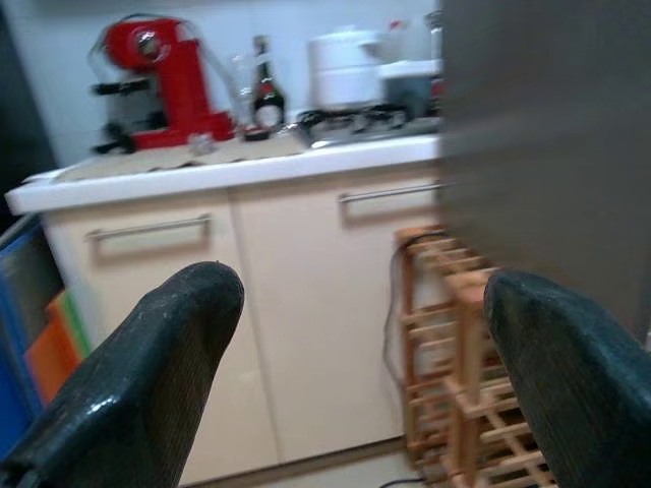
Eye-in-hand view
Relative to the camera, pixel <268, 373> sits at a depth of 83.2 centimetres.
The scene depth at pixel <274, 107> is 101.4 centimetres.
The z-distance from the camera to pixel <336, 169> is 70.6 centimetres.
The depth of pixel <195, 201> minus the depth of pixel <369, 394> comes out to -19.4 centimetres.
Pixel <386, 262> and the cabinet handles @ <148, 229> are 42.7 centimetres apart.
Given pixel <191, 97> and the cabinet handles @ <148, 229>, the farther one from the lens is pixel <191, 97>.
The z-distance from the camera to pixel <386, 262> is 79.1 centimetres.
